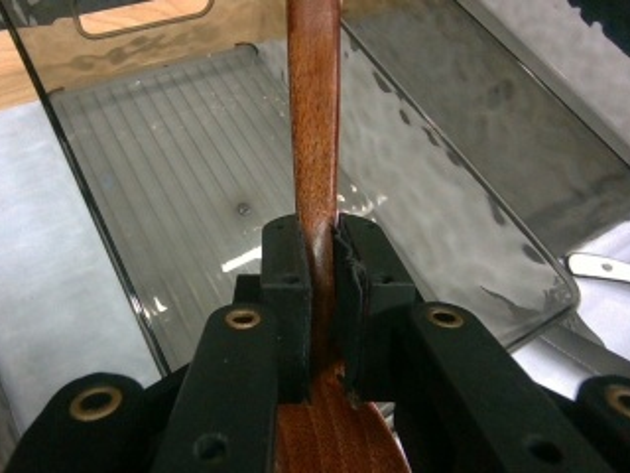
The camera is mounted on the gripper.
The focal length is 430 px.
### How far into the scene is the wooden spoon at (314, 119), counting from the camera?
0.097m

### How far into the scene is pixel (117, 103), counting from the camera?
0.259m

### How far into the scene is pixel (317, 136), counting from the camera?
0.097m

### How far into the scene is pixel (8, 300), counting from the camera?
0.193m

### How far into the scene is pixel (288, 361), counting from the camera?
0.078m

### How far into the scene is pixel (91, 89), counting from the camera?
0.260m

